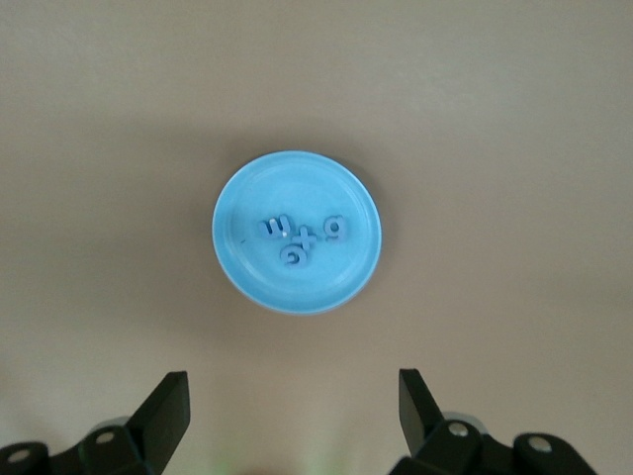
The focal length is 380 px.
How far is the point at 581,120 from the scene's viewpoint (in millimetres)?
400

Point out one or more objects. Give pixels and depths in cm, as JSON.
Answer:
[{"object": "blue plate", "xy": [286, 285], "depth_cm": 48.5}]

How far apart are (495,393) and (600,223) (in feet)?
0.838

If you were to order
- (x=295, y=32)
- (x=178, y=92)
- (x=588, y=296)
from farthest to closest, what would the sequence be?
1. (x=588, y=296)
2. (x=178, y=92)
3. (x=295, y=32)

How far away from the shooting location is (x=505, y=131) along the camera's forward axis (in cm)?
41.1

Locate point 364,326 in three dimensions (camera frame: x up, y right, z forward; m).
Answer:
(-0.114, 0.060, 0.500)

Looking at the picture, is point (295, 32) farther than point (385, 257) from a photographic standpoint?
No

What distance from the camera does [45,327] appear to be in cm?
55.1

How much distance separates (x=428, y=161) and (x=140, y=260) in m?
0.383

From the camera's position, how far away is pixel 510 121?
40.7 centimetres

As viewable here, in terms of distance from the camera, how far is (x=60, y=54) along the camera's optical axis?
431mm

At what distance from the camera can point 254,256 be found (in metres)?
0.480

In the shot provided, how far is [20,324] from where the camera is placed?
0.553 m

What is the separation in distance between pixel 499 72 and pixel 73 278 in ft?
1.919

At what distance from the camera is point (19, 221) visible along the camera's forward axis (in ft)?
1.646

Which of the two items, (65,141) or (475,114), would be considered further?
(65,141)

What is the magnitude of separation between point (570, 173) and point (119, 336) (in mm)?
614

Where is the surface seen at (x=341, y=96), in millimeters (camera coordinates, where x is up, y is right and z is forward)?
(155, 25, 416)
